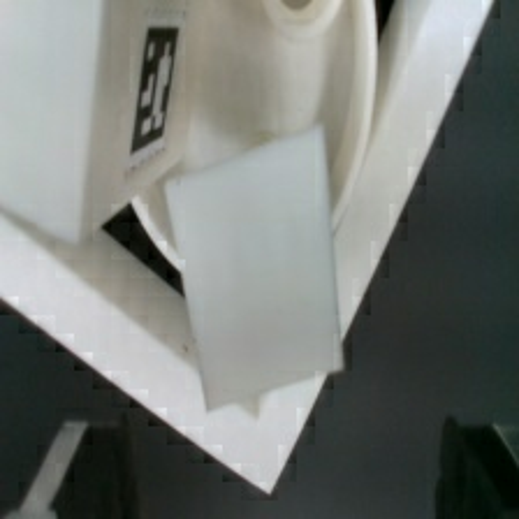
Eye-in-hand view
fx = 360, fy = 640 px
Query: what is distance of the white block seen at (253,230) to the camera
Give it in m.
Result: 0.081 meters.
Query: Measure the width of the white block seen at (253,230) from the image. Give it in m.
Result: 0.033 meters.
